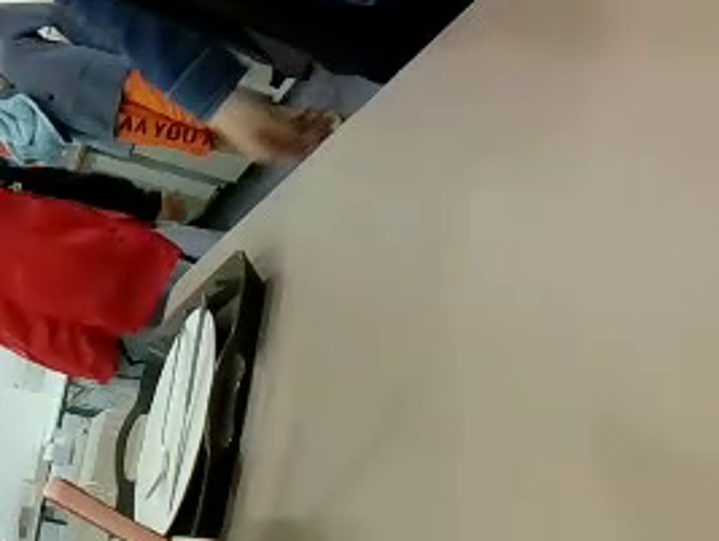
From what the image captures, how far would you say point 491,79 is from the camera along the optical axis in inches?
21.98

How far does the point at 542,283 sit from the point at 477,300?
0.185 ft

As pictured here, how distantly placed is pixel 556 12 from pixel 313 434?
0.329m

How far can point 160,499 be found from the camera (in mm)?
982

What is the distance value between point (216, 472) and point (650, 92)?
54.4 cm

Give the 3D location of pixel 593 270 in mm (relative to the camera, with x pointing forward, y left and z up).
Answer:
(416, -102, 2)

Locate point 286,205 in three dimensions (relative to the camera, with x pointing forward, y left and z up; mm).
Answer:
(879, 64, 58)

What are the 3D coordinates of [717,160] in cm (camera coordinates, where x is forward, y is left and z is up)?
(35.7, -13.8, 4.4)

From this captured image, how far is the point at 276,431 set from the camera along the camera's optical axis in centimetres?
73.8

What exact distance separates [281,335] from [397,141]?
204 millimetres

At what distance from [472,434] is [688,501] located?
16.2 cm

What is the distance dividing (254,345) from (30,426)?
13.054ft

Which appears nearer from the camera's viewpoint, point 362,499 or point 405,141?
point 362,499

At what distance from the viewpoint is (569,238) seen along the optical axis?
1.440 ft

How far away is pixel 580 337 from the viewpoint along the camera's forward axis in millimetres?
410

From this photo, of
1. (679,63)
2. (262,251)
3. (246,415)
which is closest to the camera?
(679,63)

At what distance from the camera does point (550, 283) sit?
444mm

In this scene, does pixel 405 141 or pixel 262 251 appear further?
pixel 262 251

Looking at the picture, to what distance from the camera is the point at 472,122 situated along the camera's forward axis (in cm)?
56.6

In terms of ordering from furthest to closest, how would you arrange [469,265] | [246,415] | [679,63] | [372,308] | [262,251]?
[262,251], [246,415], [372,308], [469,265], [679,63]

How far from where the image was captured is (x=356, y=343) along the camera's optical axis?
640 mm

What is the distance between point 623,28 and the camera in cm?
44.0
